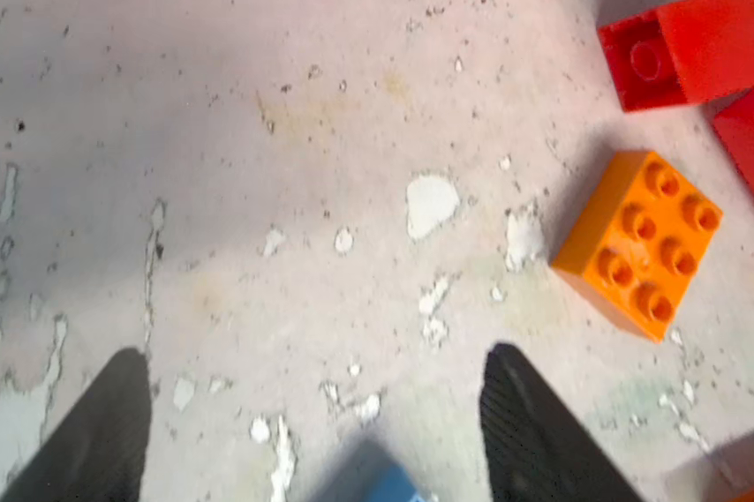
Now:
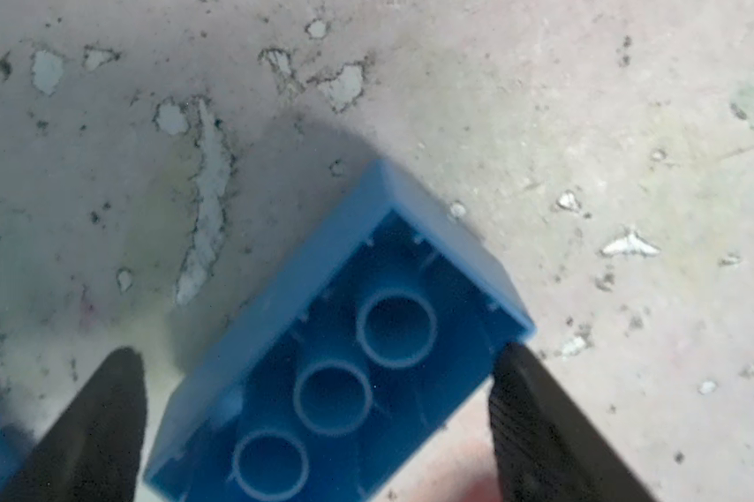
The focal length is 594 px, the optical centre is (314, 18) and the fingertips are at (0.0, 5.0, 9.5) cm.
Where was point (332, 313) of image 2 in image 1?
out of view
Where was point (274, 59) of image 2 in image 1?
[327, 389]
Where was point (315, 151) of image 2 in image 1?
[349, 455]
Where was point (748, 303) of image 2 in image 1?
out of view
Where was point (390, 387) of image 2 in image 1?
out of view
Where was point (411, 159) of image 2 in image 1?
[407, 461]
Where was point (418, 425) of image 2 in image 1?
out of view
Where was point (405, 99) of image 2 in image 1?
[404, 418]
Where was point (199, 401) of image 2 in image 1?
out of view
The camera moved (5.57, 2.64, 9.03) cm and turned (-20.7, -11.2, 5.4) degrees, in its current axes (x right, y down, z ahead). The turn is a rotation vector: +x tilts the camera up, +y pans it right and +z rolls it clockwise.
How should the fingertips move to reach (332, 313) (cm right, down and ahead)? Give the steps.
Match in image 1: out of view, so can't triangulate
Estimated depth ≈ 9.8 cm
Right of the camera ≈ 0.3 cm
Down from the camera ≈ 4.6 cm
Offset = (right, down, depth) - fingertips = (0.3, 4.6, 9.8) - (0.0, 5.0, 9.5) = (0.3, -0.4, 0.3) cm
If I closed now, would that point be between the fingertips? maybe
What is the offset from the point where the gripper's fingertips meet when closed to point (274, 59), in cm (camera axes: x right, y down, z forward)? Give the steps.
Match in image 1: (327, 389)
Lens distortion: small
With the camera's turn undone = (327, 389) rotated by (20.7, 11.2, -5.4) degrees = (458, 134)
Parallax in x = 458 - 274 = 184 px
Pixels from centre = 458 - 314 = 144 px
Depth = (focal length * move right - pixels from centre * move ahead) / parallax = (594 * 5.57 - 144 * 9.03) / 184 = (3308.58 - 1300.32) / 184 = 2008.26 / 184 = 10.9 cm
Right of the camera = (x - centre x) * depth / focal length = (274 - 314) * 10.9 / 594 = -0.7 cm
Down from the camera = (y - centre y) * depth / focal length = (59 - 18) * 10.9 / 594 = 0.8 cm
Offset = (right, down, depth) - fingertips = (-0.7, 0.8, 10.9) - (0.0, 5.0, 9.5) = (-0.7, -4.2, 1.4) cm
If I closed now, would that point be between the fingertips? no
